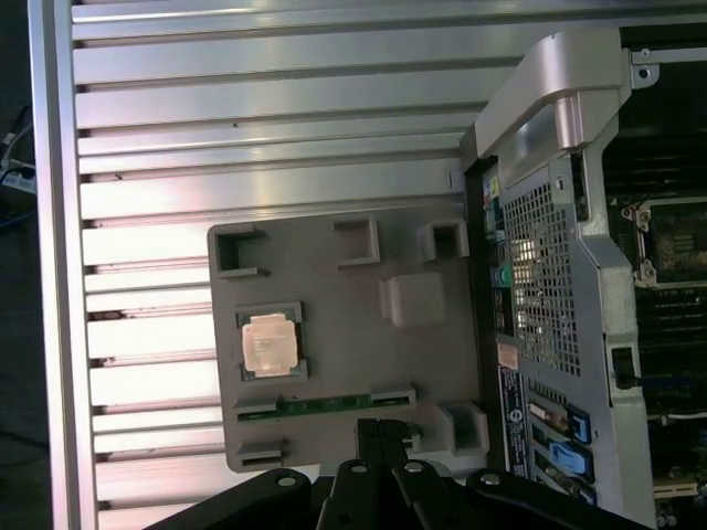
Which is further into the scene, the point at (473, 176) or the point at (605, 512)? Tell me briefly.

The point at (473, 176) is the farther one.

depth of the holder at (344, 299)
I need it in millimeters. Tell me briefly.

Its depth is about 368 mm.

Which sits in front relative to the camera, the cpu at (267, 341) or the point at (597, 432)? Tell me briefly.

The point at (597, 432) is in front.

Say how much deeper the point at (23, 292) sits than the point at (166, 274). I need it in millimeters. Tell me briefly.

Around 782 mm deeper.

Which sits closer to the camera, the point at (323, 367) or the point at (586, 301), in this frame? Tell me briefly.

The closer one is the point at (586, 301).

